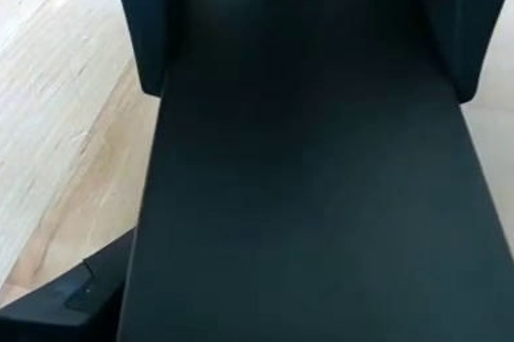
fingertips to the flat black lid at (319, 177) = 4 cm
